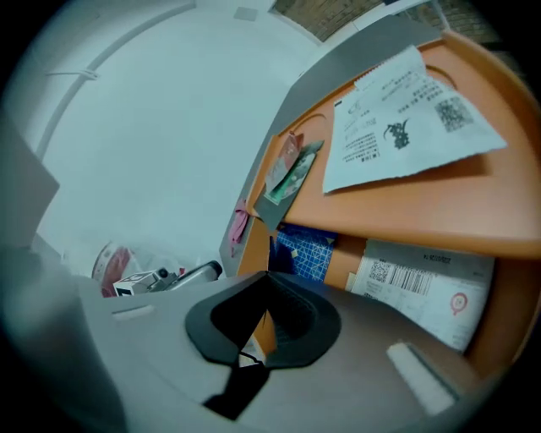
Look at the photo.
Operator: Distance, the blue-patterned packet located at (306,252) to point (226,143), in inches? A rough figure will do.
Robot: 25 in
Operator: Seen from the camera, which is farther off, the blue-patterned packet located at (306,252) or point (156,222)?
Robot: Point (156,222)
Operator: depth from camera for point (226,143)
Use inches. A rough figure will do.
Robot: 23 in
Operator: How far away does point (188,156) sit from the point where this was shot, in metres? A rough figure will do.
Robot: 0.50 m
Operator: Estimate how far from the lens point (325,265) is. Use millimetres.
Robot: 120 mm
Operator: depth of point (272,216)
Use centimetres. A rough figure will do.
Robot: 12 cm
